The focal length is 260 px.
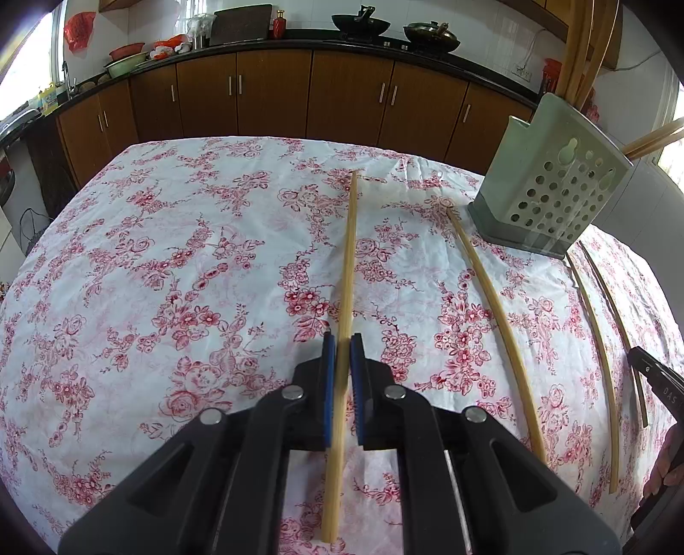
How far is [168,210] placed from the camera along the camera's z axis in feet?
0.59

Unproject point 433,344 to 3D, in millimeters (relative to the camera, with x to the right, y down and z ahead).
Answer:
(52, 36, 137)

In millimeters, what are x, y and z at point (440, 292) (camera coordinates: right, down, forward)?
(64, 9, 161)

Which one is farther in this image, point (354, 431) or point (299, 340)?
point (299, 340)

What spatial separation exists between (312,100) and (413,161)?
1.08 meters

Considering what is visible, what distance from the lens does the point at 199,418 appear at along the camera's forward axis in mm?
62

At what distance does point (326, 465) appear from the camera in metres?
0.09

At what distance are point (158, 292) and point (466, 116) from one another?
4.704ft

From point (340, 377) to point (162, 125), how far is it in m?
1.73

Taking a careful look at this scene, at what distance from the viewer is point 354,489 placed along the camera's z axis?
0.09 m

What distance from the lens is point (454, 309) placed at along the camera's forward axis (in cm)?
15.3

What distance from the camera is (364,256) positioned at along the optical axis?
0.565ft

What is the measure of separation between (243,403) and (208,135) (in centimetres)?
155.0

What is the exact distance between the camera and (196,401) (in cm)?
10.0

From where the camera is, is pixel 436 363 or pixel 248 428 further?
pixel 436 363

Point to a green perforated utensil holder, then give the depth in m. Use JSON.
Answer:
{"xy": [551, 188], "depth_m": 0.153}

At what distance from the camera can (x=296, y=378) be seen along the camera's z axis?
0.295 ft

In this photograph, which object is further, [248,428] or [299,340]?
[299,340]
